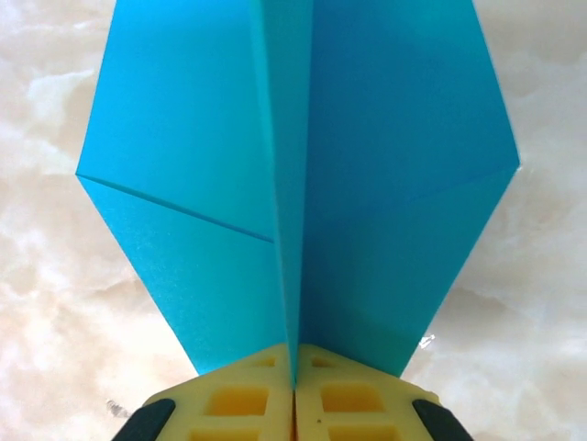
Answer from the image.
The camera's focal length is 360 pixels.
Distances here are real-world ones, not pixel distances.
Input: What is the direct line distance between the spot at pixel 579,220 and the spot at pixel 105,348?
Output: roughly 14.8 cm
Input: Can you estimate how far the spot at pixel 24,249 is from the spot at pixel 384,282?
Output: roughly 11.2 cm
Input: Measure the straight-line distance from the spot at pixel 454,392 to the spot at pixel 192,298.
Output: roughly 8.5 cm
